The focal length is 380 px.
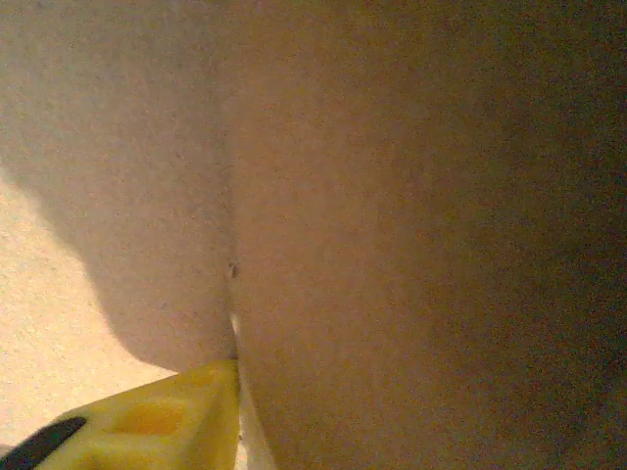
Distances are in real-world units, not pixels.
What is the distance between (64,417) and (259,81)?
0.221ft

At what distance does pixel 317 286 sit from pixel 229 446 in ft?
0.130

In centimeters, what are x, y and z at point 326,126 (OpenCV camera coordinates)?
(0.2, -2.0, 7.3)

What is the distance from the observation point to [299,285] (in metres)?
0.078

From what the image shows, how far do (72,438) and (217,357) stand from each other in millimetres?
41

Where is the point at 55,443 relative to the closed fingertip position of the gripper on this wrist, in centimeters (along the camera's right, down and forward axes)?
(-4.0, -0.3, -3.6)

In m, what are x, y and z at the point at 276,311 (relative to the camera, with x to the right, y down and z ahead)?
(-0.008, 0.017, 0.079)

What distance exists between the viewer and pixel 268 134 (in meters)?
0.072

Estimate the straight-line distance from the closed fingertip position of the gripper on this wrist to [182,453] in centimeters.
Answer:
4.3

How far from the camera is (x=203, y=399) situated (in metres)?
0.070

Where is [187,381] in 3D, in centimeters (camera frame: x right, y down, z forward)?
(-2.6, 3.0, 7.7)

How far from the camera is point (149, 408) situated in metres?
0.071

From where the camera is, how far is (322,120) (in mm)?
72

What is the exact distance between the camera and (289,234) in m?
0.077

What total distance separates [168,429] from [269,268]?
36 millimetres

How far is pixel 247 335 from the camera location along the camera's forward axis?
80 millimetres

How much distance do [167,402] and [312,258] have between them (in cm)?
3.9

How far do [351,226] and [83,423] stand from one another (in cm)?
5.8

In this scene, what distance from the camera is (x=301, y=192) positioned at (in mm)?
75

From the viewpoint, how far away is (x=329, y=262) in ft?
0.256
